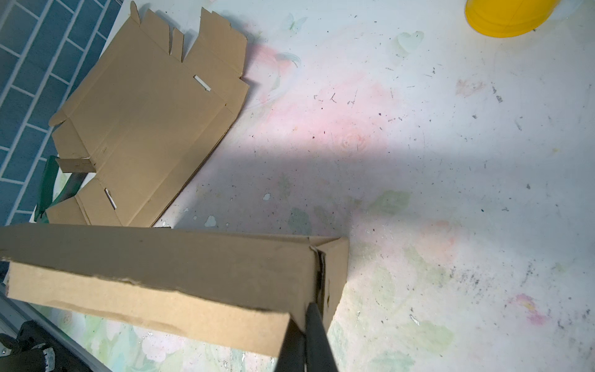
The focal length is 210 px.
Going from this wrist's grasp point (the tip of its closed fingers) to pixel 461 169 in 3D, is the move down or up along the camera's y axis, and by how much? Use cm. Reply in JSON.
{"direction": "up", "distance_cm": 7.9}

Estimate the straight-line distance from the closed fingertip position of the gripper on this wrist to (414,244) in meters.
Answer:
0.197

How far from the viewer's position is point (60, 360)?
351mm

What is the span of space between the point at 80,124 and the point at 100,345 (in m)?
0.449

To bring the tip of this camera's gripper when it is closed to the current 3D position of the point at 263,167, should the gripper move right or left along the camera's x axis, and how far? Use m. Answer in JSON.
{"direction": "left", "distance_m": 0.059}

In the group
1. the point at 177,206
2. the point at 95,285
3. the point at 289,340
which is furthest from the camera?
the point at 177,206

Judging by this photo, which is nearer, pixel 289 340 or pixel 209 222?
pixel 289 340

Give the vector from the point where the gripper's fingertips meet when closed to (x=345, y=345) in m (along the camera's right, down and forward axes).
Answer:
(0.050, 0.111, 0.147)

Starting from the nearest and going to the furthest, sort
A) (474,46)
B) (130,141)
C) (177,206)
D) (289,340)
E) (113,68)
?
(289,340), (474,46), (177,206), (130,141), (113,68)

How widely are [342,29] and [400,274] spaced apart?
34.8 centimetres

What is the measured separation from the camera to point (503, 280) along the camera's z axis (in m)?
0.213

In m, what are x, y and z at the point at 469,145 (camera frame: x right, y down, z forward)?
(0.197, -0.055, 0.248)

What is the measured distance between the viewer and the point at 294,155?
0.312 metres

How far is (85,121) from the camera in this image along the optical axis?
48.3 centimetres

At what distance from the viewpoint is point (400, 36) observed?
30.3cm

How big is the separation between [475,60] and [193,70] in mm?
463

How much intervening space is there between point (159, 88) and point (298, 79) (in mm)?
306

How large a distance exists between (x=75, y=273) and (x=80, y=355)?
41.2 cm

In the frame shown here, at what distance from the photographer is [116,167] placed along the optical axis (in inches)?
16.53

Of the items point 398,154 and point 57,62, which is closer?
point 398,154

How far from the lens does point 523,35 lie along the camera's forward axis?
25.7 centimetres

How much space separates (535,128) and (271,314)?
331mm

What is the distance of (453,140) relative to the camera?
0.254m

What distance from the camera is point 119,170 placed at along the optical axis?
16.34 inches

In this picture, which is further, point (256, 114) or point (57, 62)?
point (57, 62)

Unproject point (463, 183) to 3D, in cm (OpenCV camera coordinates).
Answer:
(18.5, -1.2, 24.2)

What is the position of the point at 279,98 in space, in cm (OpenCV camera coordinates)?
(-3.8, -14.7, 34.2)
